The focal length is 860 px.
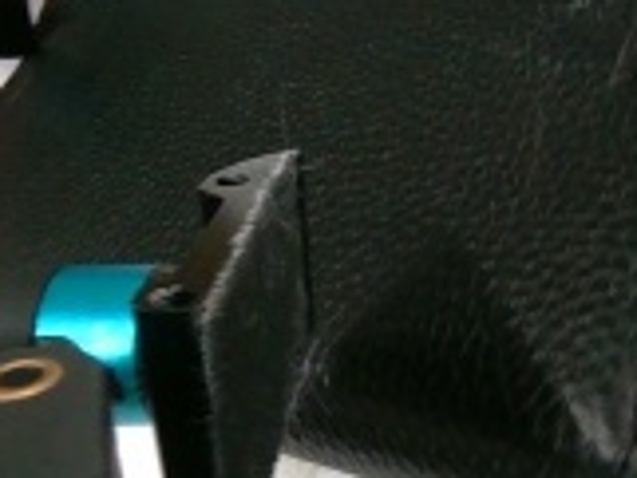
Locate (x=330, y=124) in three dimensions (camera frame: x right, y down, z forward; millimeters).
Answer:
(2, -18, 140)

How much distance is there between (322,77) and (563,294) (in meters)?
0.072

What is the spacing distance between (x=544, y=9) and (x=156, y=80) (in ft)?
0.293

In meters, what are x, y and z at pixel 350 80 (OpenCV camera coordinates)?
(0.006, -0.026, 0.145)

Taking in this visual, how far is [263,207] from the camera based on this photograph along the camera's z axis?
0.087m

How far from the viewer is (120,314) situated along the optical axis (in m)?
0.081

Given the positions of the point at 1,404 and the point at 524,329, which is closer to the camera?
the point at 1,404

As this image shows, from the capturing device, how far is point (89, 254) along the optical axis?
0.164m

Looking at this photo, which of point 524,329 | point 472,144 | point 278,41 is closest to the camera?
point 524,329

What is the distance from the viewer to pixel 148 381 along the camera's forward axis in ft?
0.238

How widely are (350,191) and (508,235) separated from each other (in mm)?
30

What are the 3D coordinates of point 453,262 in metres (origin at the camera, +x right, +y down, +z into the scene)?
(0.017, 0.003, 0.105)

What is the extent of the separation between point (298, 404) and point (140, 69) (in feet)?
0.346

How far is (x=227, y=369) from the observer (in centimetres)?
7.4

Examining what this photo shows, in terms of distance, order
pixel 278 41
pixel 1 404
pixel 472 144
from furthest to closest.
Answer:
pixel 278 41
pixel 472 144
pixel 1 404

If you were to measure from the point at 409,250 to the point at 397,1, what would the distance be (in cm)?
5.9

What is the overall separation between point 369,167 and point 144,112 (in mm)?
71

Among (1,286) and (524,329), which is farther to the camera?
(1,286)

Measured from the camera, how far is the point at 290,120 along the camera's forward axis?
0.149m

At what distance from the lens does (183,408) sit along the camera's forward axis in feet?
0.237

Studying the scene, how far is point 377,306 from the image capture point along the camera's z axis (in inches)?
4.26

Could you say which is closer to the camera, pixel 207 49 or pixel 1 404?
pixel 1 404

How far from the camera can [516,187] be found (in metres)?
0.106
